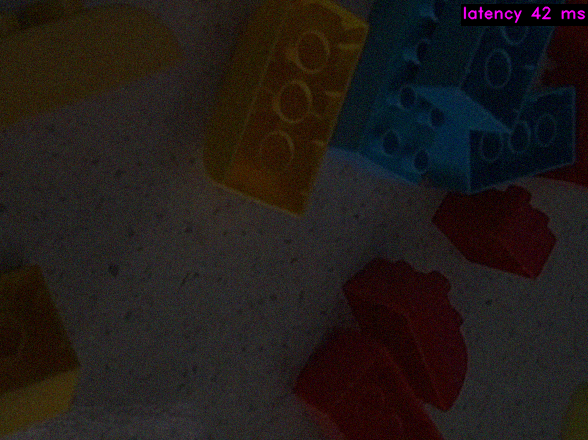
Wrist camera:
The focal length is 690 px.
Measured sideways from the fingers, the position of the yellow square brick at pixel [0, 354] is 0.055 metres left.
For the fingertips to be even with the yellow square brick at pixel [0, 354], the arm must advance 0.062 metres.
